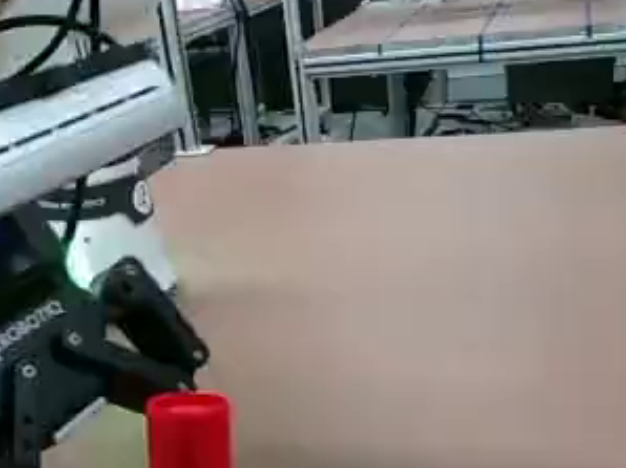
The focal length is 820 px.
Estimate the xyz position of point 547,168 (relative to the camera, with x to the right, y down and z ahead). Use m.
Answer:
(0.334, -0.091, 1.213)

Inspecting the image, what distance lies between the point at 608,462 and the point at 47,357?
16.30 inches

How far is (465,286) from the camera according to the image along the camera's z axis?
0.865m

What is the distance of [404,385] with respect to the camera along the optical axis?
27.35 inches

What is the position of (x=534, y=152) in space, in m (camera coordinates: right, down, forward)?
(0.338, -0.123, 1.300)

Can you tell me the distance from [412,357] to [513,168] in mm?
573

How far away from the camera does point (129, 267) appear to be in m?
0.361

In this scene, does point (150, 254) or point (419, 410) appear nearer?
point (419, 410)

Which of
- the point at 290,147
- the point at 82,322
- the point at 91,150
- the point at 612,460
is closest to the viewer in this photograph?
the point at 91,150

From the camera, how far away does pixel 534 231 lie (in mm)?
990

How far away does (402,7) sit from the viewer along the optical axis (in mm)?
2693

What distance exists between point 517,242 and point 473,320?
20.7 centimetres

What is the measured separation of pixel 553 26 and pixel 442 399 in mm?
1529

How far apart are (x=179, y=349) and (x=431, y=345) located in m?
0.424

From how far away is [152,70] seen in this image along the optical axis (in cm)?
32.4

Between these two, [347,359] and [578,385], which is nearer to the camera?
[578,385]

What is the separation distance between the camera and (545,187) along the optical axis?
1135 mm

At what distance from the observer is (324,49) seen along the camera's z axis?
216.1 centimetres

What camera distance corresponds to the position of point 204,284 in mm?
946

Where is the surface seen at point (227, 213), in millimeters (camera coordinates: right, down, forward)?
(-126, -29, 1192)

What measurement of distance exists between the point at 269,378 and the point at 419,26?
1.749m

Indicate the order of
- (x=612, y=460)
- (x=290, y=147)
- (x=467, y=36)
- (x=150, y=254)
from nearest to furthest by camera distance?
(x=612, y=460), (x=150, y=254), (x=290, y=147), (x=467, y=36)

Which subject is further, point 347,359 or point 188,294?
point 188,294
